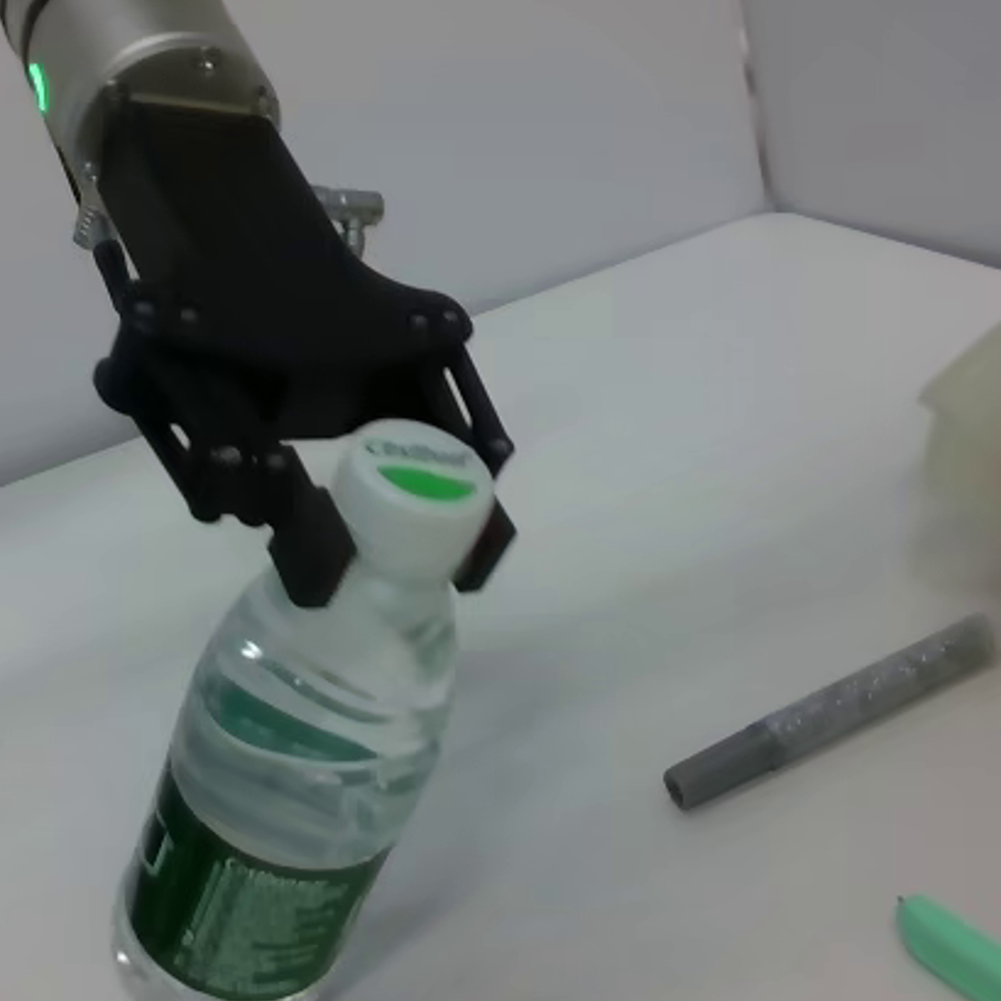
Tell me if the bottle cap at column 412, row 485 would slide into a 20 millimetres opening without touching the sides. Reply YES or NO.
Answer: NO
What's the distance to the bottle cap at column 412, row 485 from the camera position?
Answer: About 0.310 metres.
